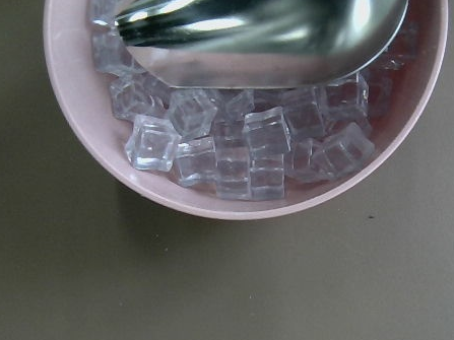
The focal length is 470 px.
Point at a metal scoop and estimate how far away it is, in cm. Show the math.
Location: (260, 27)
Endpoints: (123, 43), (388, 43)
Size in pixels = 388 - 123 = 265 px
True size ≈ 13.6 cm
Distance = focal length · true size / size in pixels = 470 · 13.6 / 265 = 24.1 cm
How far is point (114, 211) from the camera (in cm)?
33.0
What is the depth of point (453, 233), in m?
0.316
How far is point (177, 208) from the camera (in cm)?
23.1
